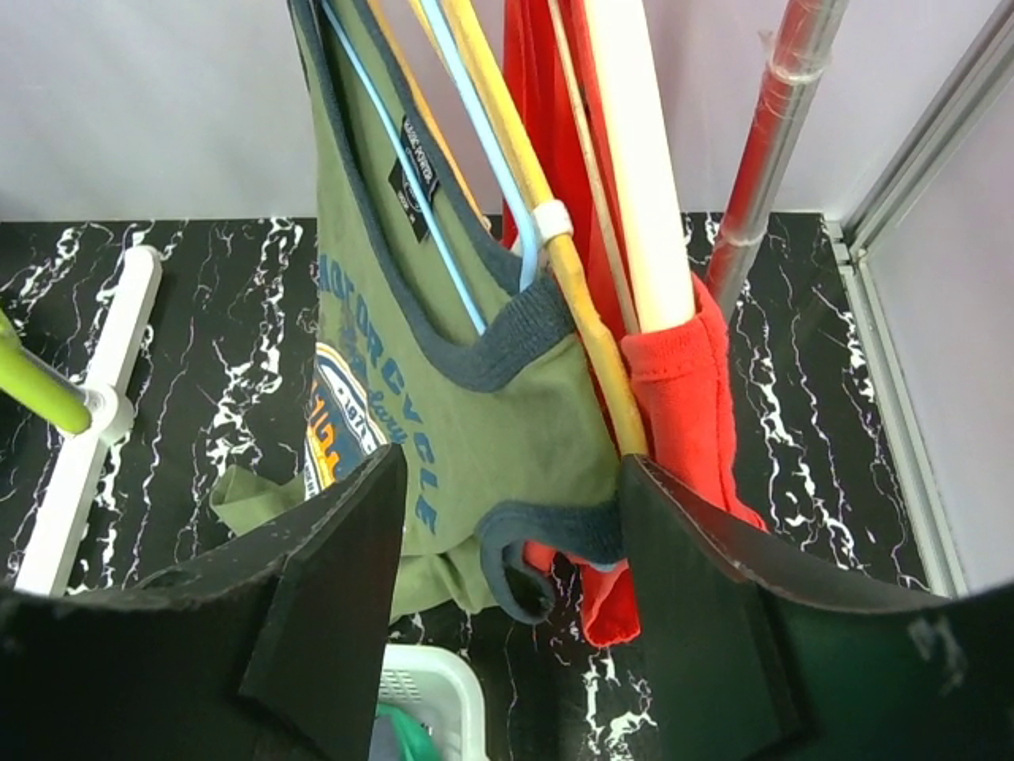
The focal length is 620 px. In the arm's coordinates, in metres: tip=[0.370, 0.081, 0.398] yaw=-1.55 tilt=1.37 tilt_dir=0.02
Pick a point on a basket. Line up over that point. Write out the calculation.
Basket: at (423, 680)
Going straight down, the gripper lands at: (528, 647)
Gap right in the picture ≈ -0.069 m
Gap up in the picture ≈ -0.028 m
Picture right, in the arm's axes = (cos(yaw), sin(yaw)) = (cos(-1.55), sin(-1.55)) = (0.021, -1.000)
Picture up, in the arm's axes = (-sin(yaw), cos(yaw)) = (1.000, 0.021)
Move = gap right × picture right + gap up × picture up = -0.069 × (0.021, -1.000) + (-0.028) × (1.000, 0.021) = (-0.029, 0.068) m
New position = tip + move = (0.370, 0.081) + (-0.029, 0.068) = (0.341, 0.149) m
Length of the move = √((-0.029)² + 0.068²) = 0.074 m
Lined up before moving (within 0.02 m)? 0.074 ≥ 0.02, so no
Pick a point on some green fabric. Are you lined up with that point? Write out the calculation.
Green fabric: at (385, 352)
Going straight down, the gripper lands at: (528, 647)
Gap right in the picture ≈ -0.079 m
Gap up in the picture ≈ 0.142 m
Picture right, in the arm's axes = (cos(yaw), sin(yaw)) = (cos(-1.55), sin(-1.55)) = (0.021, -1.000)
Picture up, in the arm's axes = (-sin(yaw), cos(yaw)) = (1.000, 0.021)
Move = gap right × picture right + gap up × picture up = -0.079 × (0.021, -1.000) + 0.142 × (1.000, 0.021) = (0.140, 0.082) m
New position = tip + move = (0.370, 0.081) + (0.140, 0.082) = (0.510, 0.163) m
Length of the move = √(0.140² + 0.082²) = 0.162 m
Lined up (within 0.02 m)? 0.162 ≥ 0.02, so no
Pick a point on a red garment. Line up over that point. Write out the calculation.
Red garment: at (682, 363)
Going straight down, the gripper lands at: (528, 647)
Gap right in the picture ≈ 0.039 m
Gap up in the picture ≈ 0.013 m
Picture right, in the arm's axes = (cos(yaw), sin(yaw)) = (cos(-1.55), sin(-1.55)) = (0.021, -1.000)
Picture up, in the arm's axes = (-sin(yaw), cos(yaw)) = (1.000, 0.021)
Move = gap right × picture right + gap up × picture up = 0.039 × (0.021, -1.000) + 0.013 × (1.000, 0.021) = (0.014, -0.039) m
New position = tip + move = (0.370, 0.081) + (0.014, -0.039) = (0.384, 0.042) m
Length of the move = √(0.014² + (-0.039)²) = 0.041 m
Lined up before moving (within 0.02 m)? 0.041 ≥ 0.02, so no
